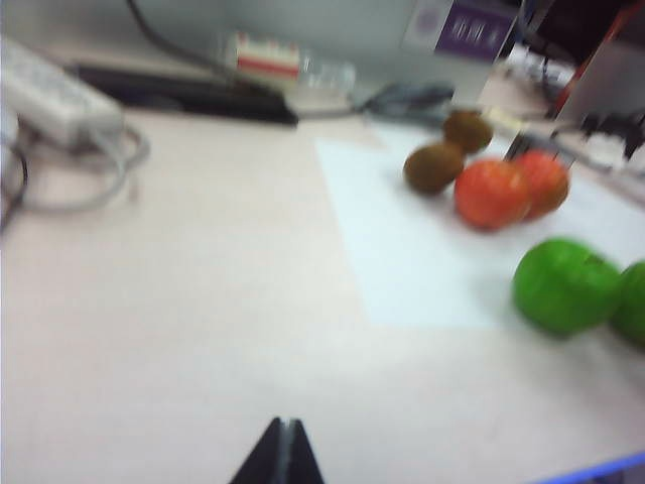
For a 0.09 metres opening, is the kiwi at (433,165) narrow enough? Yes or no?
yes

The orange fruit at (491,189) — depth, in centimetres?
45.2 centimetres

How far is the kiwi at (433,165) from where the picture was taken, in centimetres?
49.2 centimetres

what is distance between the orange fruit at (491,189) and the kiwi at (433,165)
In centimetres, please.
6.9 centimetres

